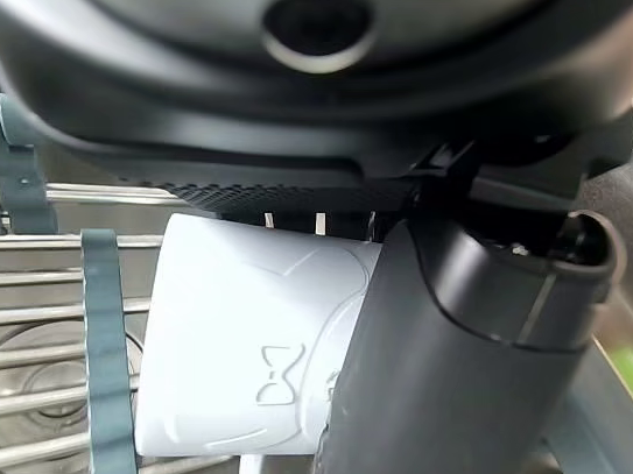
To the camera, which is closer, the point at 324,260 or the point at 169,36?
the point at 169,36

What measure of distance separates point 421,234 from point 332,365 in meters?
0.044

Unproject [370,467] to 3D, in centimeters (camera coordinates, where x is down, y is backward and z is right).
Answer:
(5.5, -8.0, 1.3)

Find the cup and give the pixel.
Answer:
(232, 353)

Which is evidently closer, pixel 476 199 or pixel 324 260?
pixel 476 199

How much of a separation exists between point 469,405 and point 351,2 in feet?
0.232

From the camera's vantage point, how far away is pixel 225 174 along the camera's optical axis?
0.067 m

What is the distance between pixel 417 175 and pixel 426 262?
1.7cm

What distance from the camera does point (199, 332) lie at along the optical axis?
0.086 metres

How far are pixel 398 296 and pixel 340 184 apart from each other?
2.7 cm

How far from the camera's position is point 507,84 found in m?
0.052

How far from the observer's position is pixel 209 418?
88mm

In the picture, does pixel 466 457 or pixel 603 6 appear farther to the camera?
pixel 466 457

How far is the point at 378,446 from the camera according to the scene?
77 mm

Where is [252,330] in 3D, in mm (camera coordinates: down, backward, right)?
(24, -88, -16)

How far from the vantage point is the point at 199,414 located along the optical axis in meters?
0.088

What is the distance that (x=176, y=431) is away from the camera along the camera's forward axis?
8.7cm

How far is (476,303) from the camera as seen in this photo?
0.063m
